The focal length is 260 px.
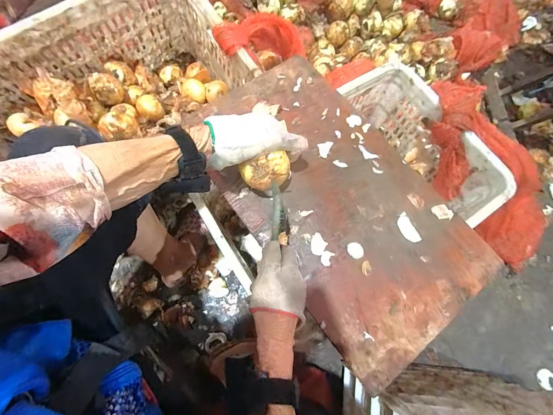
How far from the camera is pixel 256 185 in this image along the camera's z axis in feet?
1.31

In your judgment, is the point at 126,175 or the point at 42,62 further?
the point at 42,62

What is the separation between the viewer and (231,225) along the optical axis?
2.314 ft

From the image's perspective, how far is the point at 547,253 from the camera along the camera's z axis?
73.9cm

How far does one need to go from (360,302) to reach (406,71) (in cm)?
49.2

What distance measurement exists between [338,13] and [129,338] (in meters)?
1.02

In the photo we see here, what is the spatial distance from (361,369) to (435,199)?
0.30 metres

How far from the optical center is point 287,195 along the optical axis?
447mm

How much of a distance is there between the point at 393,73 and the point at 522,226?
0.52 metres

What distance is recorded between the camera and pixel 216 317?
667 mm

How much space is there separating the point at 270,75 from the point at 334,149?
0.20 m

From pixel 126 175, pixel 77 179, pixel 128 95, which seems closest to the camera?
pixel 77 179

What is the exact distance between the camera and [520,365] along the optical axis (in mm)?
659

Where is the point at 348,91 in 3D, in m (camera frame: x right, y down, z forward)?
(0.148, -0.238, 0.545)

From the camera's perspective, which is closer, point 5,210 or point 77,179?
point 5,210

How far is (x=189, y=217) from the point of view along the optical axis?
71.5 cm

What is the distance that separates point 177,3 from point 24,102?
1.376ft

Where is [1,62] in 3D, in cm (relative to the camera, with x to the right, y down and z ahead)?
(-52.6, -27.8, 50.5)

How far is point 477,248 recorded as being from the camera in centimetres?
42.9

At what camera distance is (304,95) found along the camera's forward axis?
513mm

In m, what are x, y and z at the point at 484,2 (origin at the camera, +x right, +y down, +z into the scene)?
(0.779, -0.769, 0.992)

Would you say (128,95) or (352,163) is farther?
(128,95)

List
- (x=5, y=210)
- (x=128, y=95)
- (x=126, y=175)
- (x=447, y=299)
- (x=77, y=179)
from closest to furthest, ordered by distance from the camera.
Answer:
(x=5, y=210), (x=77, y=179), (x=126, y=175), (x=447, y=299), (x=128, y=95)
